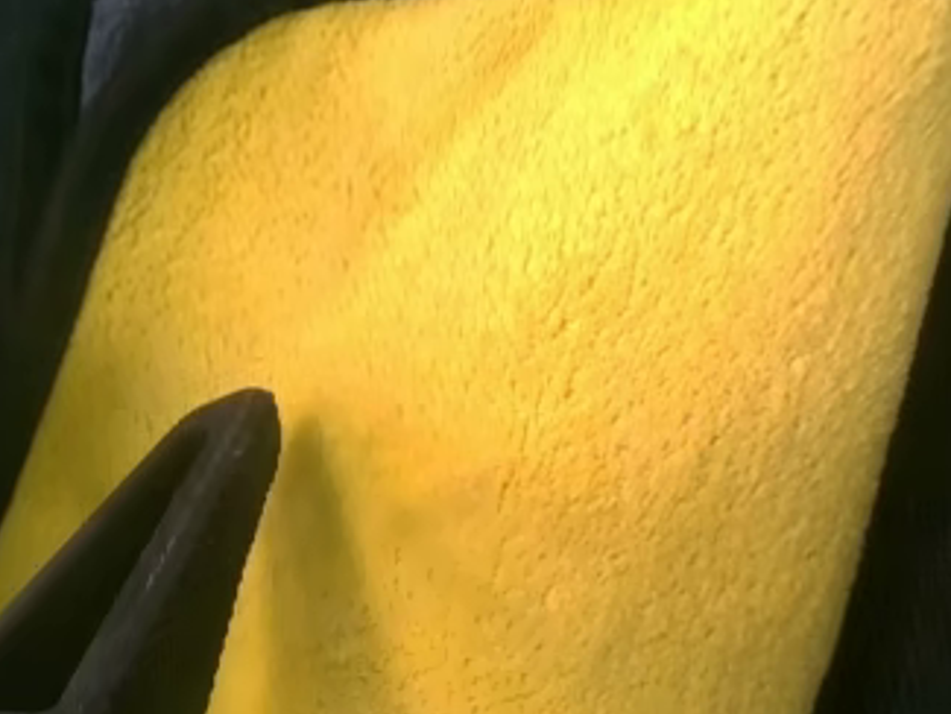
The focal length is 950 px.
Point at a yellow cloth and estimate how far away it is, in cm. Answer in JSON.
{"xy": [531, 215], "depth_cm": 11.5}
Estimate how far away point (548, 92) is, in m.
0.119
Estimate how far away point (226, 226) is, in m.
0.133
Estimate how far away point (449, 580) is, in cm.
11.9
